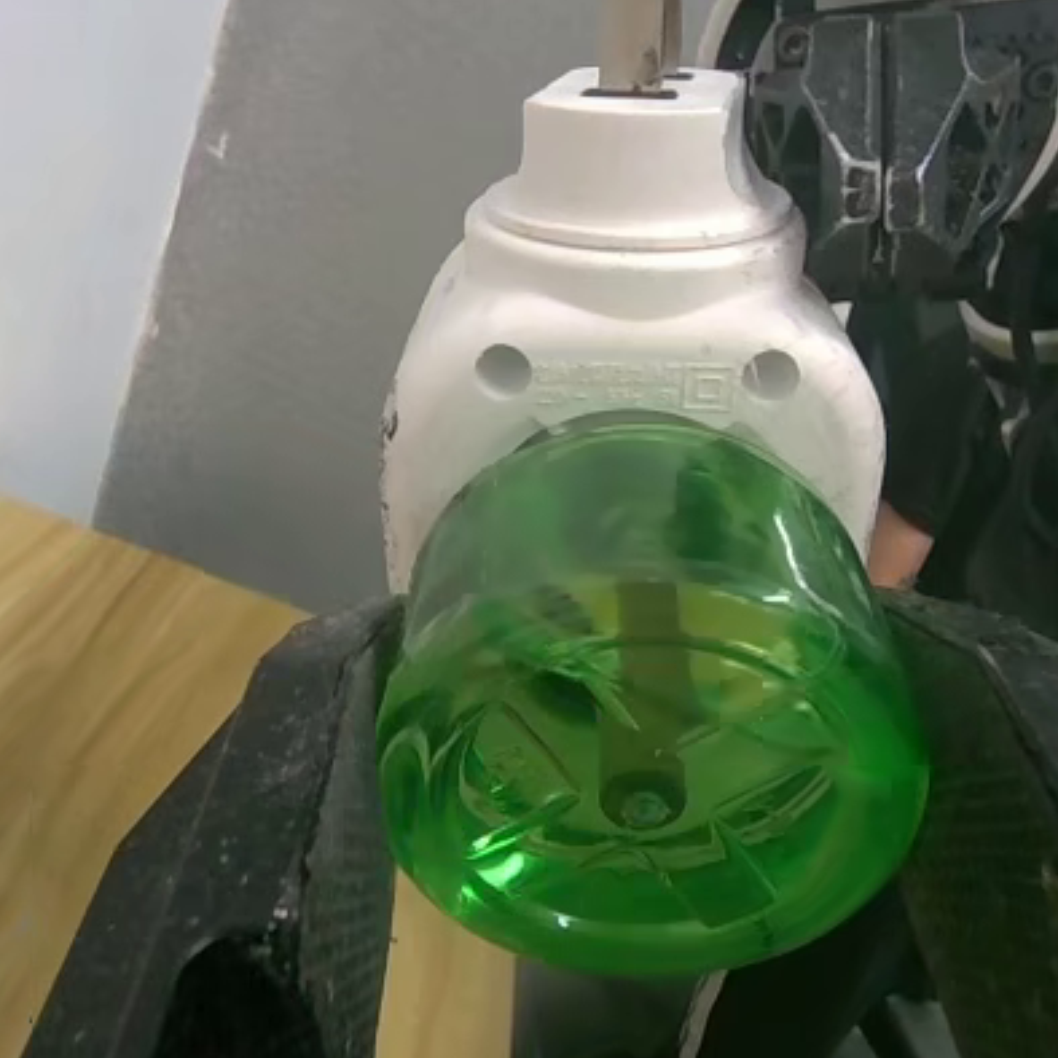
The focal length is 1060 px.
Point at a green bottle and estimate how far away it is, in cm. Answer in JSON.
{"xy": [651, 753], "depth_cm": 8.0}
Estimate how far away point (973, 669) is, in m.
0.07
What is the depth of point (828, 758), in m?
0.08
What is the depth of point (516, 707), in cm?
7.9
